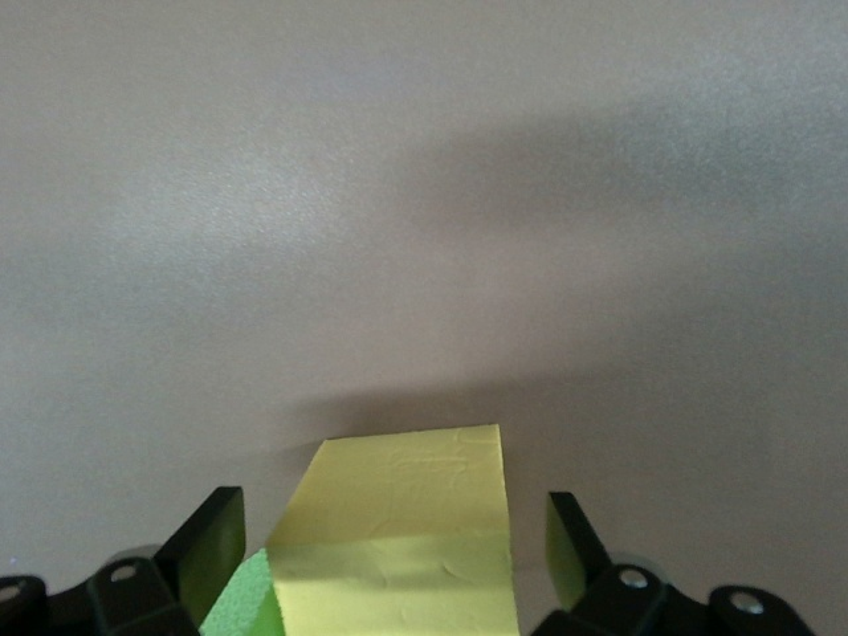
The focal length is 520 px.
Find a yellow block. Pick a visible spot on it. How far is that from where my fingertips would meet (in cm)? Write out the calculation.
Where the fingertips would meet: pixel (395, 517), depth ~ 16.4 cm
Yellow block: pixel (390, 539), depth ~ 12.8 cm
Ahead = object depth - fingertip depth = 12.8 - 16.4 = -3.6 cm
Right of the fingertips ~ 0.1 cm
Down from the fingertips ~ -0.8 cm
Distance = sqrt(ahead**2 + right**2 + down**2) = sqrt((-3.6)**2 + 0.1**2 + (-0.8)**2) = 3.7 cm
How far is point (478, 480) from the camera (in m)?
0.15
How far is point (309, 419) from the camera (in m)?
0.19
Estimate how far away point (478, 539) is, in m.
0.13
